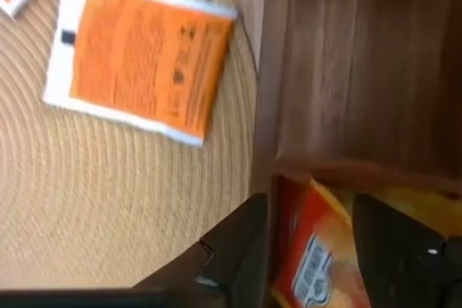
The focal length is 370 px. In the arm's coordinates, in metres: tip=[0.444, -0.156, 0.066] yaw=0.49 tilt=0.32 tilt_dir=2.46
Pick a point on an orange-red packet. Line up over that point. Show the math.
Orange-red packet: at (300, 292)
Spot straight below the gripper: (319, 201)
Error right in the image ≈ -0.006 m
Error up in the image ≈ -0.032 m
Image right, in the arm's axes = (cos(yaw), sin(yaw)) = (cos(0.49), sin(0.49)) = (0.882, 0.471)
Image up, in the arm's axes = (-sin(yaw), cos(yaw)) = (-0.471, 0.882)
Move = error right · image right + error up · image up = -0.006 · (0.882, 0.471) + (-0.032) · (-0.471, 0.882) = (0.010, -0.031) m
Target = tip + move = (0.444, -0.156) + (0.010, -0.031) = (0.454, -0.187) m
Distance to move = √(0.010² + (-0.031)²) = 0.033 m
Already lined up (within 0.02 m)? 0.033 ≥ 0.02, so no
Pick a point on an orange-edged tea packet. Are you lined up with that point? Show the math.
Orange-edged tea packet: at (141, 36)
Spot straight below the gripper: (319, 201)
Error right in the image ≈ -0.083 m
Error up in the image ≈ 0.066 m
Image right, in the arm's axes = (cos(yaw), sin(yaw)) = (cos(0.49), sin(0.49)) = (0.882, 0.471)
Image up, in the arm's axes = (-sin(yaw), cos(yaw)) = (-0.471, 0.882)
Move = error right · image right + error up · image up = -0.083 · (0.882, 0.471) + 0.066 · (-0.471, 0.882) = (-0.104, 0.019) m
Target = tip + move = (0.444, -0.156) + (-0.104, 0.019) = (0.340, -0.137) m
Distance to move = √((-0.104)² + 0.019²) = 0.106 m
Lined up (within 0.02 m)? 0.106 ≥ 0.02, so no
